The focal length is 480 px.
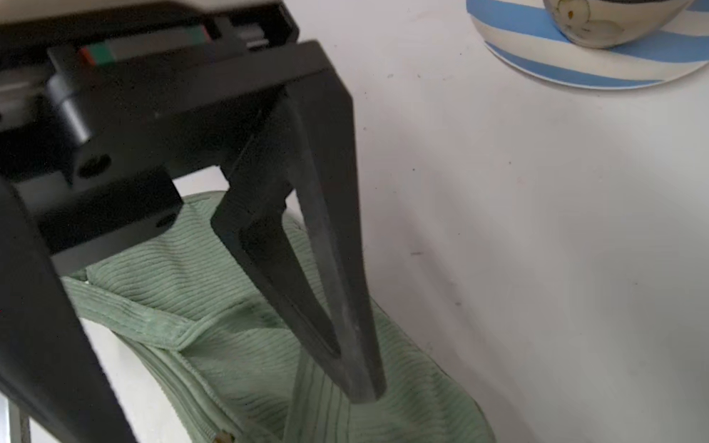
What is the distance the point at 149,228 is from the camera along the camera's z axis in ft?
0.397

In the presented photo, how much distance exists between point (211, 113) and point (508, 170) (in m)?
0.310

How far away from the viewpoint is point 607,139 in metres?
0.395

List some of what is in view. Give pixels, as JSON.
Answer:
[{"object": "bag", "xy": [391, 428]}]

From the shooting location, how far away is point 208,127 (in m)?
0.106

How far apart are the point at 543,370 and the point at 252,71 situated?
0.847 ft

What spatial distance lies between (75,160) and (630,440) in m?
0.304

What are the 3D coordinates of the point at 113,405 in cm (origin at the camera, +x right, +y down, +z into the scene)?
(-4.3, 3.0, 7.6)

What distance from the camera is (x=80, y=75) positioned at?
83 millimetres

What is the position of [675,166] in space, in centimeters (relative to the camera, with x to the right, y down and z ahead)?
(21.1, -3.1, 38.2)

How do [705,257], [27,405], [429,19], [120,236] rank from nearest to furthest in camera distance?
[27,405] → [120,236] → [705,257] → [429,19]

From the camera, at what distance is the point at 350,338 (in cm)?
12.9

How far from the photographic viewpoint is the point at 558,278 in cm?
33.3

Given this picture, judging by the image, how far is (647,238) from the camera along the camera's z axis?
1.149ft

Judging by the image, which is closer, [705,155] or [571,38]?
[705,155]

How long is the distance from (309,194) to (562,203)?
28.6 cm

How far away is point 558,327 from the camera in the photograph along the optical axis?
1.035ft

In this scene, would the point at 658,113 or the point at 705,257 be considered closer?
the point at 705,257
